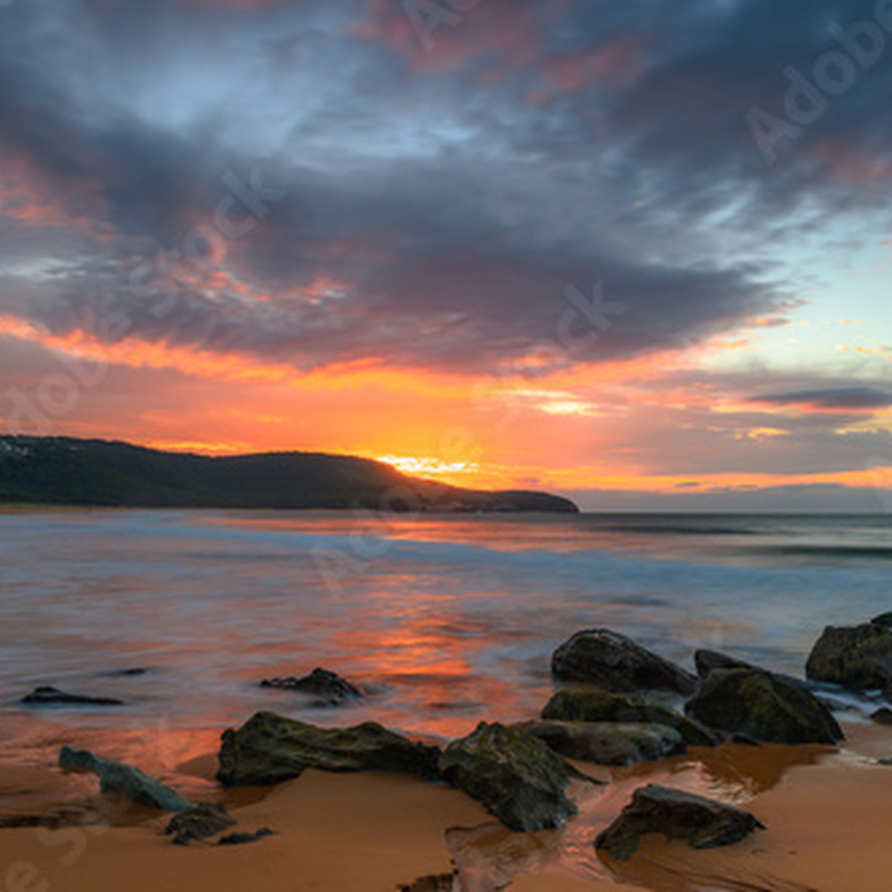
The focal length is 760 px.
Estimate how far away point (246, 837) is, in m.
4.664
